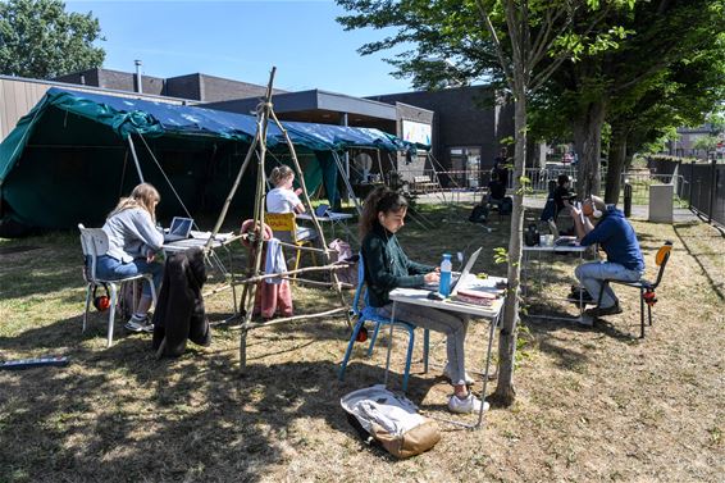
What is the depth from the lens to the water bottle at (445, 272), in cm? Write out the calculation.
Opposite edges: (448, 253), (444, 296)
True size across the view ~ 28.2 cm
Size in the image = sqrt((448 - 444)**2 + (296 - 253)**2) = 43 px
Focal length ~ 530 px
Depth = focal length * true size / size in the image = 530 * 28.2 / 43 = 347.6 cm
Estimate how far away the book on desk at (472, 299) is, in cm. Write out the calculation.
Opposite edges: (455, 294), (495, 301)
True size across the view ~ 25.6 cm
Size in the image = sqrt((495 - 455)**2 + (301 - 294)**2) = 41 px
Depth = focal length * true size / size in the image = 530 * 25.6 / 41 = 330.9 cm
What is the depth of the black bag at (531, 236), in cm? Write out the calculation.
Opposite edges: (532, 223), (532, 246)
True size across the view ~ 26.3 cm
Size in the image = 246 - 223 = 23 px
Depth = focal length * true size / size in the image = 530 * 26.3 / 23 = 606.0 cm
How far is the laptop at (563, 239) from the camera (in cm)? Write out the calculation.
Opposite edges: (547, 221), (577, 245)
True size across the view ~ 42.5 cm
Size in the image = sqrt((577 - 547)**2 + (245 - 221)**2) = 38 px
Depth = focal length * true size / size in the image = 530 * 42.5 / 38 = 592.8 cm
